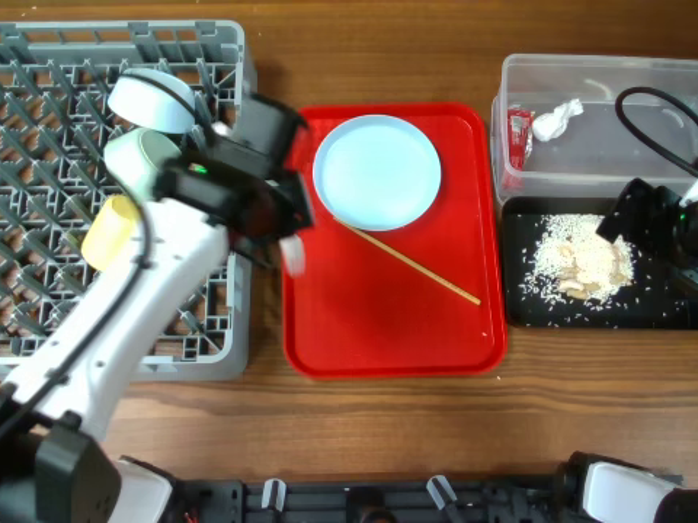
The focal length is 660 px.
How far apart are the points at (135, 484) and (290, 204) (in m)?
0.305
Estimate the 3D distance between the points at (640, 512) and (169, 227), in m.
0.452
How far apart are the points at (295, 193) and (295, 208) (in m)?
0.015
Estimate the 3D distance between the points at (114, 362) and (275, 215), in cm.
25.4
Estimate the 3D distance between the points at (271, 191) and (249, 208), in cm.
12.5
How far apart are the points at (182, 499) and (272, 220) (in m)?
0.315
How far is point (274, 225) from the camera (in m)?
0.655
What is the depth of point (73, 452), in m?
0.392
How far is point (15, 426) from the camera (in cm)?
46.0
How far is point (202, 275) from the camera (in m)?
0.513
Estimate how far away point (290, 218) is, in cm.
69.0
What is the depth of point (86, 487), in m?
0.408
